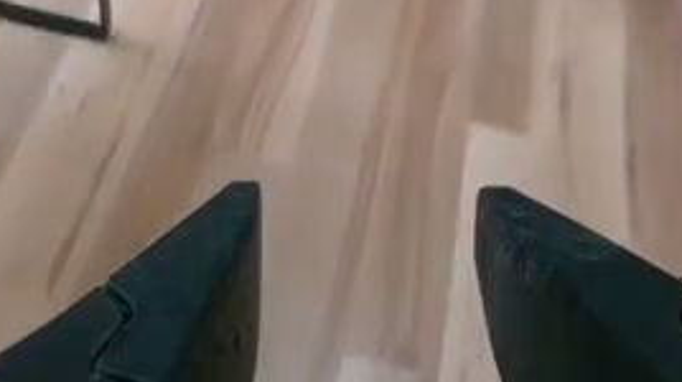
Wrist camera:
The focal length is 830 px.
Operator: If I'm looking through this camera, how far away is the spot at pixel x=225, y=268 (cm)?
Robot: 8.1
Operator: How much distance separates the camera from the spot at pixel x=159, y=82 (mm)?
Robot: 436
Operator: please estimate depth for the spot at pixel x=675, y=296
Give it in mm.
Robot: 77
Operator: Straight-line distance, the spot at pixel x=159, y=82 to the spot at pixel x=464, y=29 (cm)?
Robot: 18.4
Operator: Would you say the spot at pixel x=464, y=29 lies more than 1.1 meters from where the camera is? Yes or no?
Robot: no
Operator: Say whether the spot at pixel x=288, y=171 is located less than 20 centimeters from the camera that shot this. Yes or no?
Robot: no
